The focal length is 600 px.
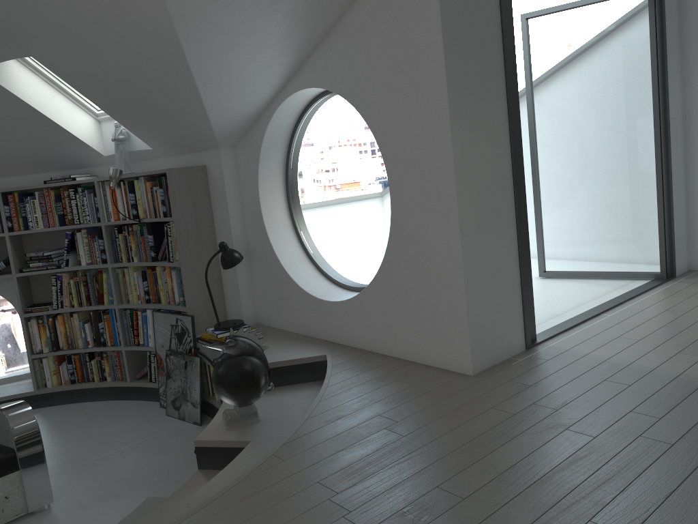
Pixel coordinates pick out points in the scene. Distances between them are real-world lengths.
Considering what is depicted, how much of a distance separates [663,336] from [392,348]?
1.64 m

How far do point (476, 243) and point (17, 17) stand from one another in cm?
309

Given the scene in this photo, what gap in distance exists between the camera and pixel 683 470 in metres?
2.20

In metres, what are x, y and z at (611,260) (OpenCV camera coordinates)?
(10.90, 0.71, 25.13)

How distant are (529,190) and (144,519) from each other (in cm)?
501

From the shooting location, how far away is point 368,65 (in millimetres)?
3570

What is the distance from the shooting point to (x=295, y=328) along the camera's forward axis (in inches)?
183

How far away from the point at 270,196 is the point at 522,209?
203cm

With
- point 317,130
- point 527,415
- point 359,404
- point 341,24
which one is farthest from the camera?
point 317,130

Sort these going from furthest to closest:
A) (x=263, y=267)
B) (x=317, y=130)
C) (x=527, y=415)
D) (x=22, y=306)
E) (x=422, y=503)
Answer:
(x=317, y=130), (x=22, y=306), (x=263, y=267), (x=527, y=415), (x=422, y=503)

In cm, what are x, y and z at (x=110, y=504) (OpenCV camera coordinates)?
(-149, 163, 377)

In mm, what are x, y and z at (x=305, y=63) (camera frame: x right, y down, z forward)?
(-288, -1195, 4015)

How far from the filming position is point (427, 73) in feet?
10.6

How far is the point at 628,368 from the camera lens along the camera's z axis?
3221mm

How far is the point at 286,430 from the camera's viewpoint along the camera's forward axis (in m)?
3.33

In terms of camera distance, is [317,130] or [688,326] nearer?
[688,326]

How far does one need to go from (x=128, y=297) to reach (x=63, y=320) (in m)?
0.69

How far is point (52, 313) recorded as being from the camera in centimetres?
556

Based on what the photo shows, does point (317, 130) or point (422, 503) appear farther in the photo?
point (317, 130)

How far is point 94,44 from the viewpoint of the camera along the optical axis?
3713mm

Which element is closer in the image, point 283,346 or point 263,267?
point 283,346

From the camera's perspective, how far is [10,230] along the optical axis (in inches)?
215

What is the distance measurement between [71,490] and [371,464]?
101 inches
